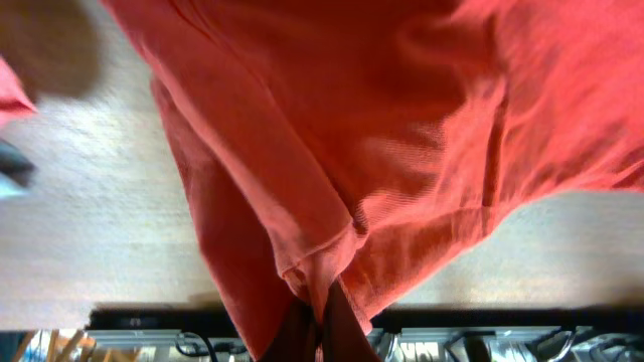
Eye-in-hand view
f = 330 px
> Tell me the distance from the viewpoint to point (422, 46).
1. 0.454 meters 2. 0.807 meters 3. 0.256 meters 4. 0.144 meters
4
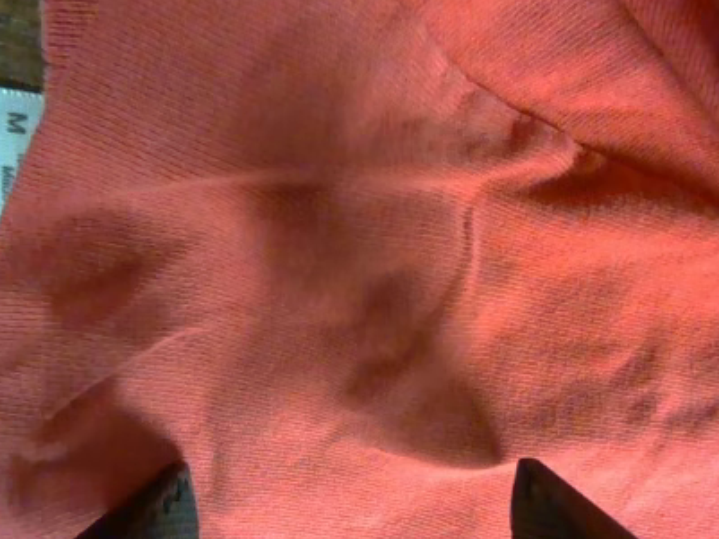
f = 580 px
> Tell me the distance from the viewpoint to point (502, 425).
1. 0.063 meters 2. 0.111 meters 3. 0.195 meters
2
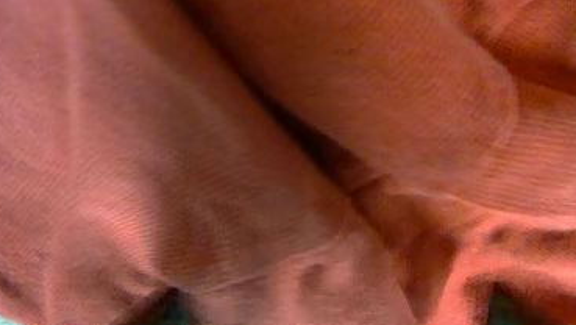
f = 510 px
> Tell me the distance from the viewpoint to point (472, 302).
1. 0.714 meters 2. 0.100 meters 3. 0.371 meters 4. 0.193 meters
2
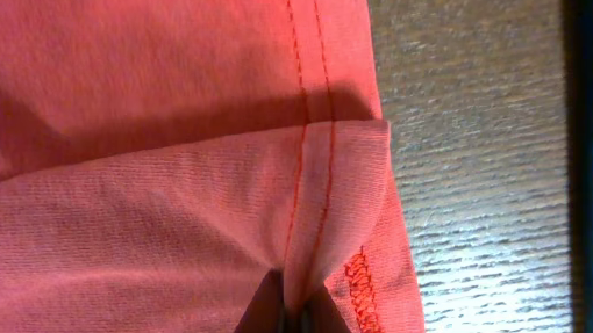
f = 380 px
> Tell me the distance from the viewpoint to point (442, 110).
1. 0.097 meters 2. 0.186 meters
1
